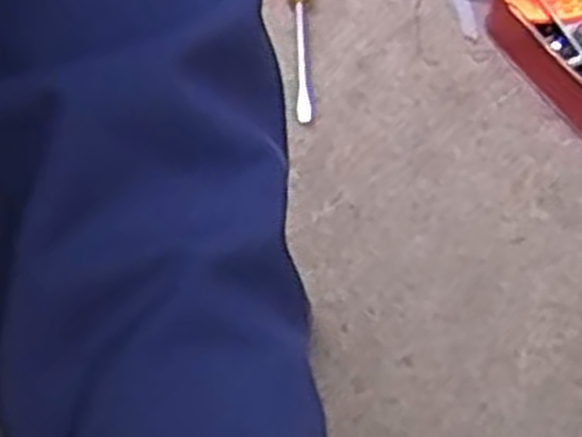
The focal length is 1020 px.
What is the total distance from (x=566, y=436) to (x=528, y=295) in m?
0.087

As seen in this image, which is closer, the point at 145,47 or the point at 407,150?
the point at 145,47

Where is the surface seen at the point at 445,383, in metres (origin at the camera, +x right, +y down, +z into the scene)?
(0.088, 0.094, 0.569)

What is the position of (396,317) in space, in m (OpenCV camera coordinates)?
(0.062, 0.058, 0.595)

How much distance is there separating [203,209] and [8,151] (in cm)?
4.4

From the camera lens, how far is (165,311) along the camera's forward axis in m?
0.221

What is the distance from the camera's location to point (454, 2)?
0.711 meters

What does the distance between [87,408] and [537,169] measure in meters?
0.465

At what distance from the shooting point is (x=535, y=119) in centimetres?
65.7

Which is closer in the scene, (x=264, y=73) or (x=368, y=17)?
(x=264, y=73)

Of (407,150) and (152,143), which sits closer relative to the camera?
(152,143)

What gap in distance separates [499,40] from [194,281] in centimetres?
50.3

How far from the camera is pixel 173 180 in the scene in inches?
9.14

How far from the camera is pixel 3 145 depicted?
22.7 cm

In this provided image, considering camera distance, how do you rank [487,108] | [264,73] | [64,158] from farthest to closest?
[487,108] > [264,73] > [64,158]

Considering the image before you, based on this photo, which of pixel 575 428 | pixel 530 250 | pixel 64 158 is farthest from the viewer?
pixel 530 250

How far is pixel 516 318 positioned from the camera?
58.5cm

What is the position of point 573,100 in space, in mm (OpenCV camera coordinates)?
(180, -76, 639)

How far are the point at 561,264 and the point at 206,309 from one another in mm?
415

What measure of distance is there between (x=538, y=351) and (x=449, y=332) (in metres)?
0.052

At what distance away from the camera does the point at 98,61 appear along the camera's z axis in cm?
23.3

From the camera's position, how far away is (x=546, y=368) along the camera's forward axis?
0.566 m

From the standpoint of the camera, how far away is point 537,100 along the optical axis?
663mm
